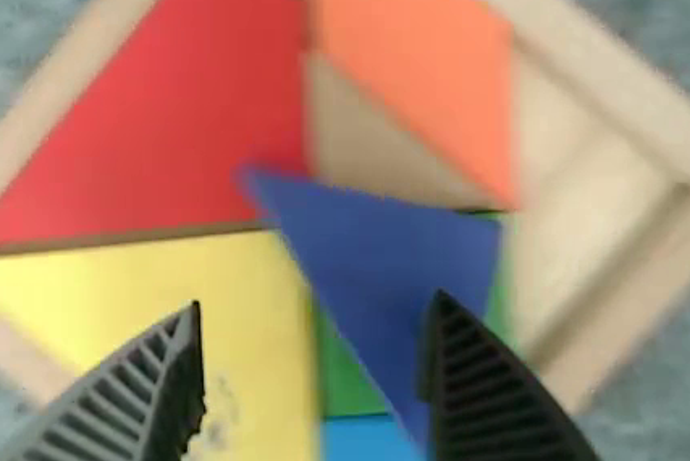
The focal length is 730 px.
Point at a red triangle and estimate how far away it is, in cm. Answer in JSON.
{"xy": [196, 97], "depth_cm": 13.7}
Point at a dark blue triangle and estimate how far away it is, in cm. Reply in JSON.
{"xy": [372, 254], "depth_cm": 13.2}
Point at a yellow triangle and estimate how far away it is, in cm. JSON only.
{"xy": [81, 300], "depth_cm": 14.1}
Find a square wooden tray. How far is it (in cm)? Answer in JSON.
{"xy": [642, 190], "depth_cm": 13.7}
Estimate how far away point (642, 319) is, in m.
0.13
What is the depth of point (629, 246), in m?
0.14
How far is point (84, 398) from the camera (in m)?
0.10
